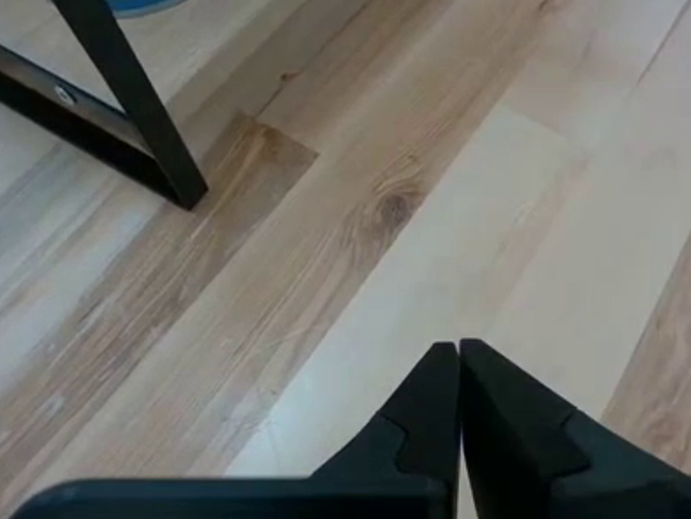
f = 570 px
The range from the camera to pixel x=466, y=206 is 203 millimeters.
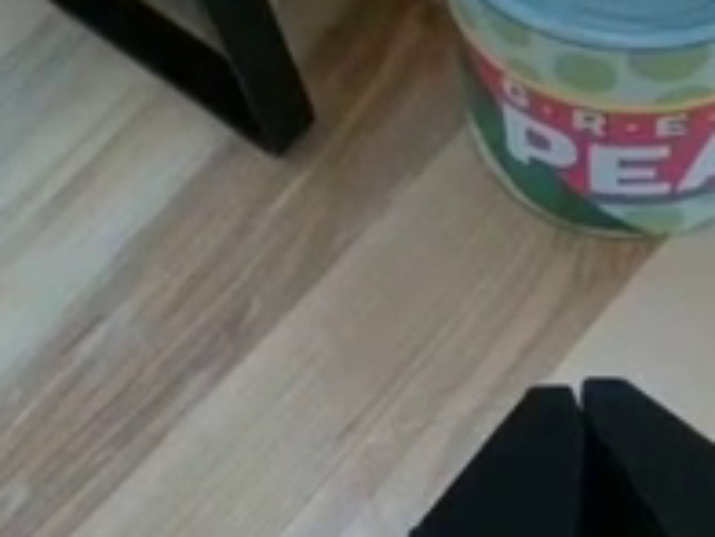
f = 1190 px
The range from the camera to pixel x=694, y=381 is 192 millimeters.
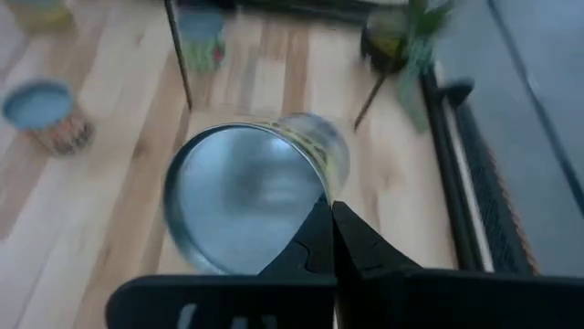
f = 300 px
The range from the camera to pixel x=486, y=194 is 394 millimeters.
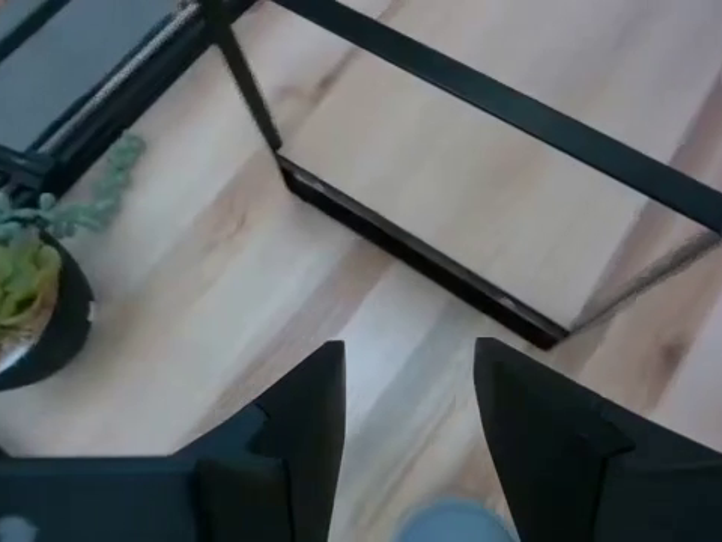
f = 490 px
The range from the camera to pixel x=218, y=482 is 39 millimeters.
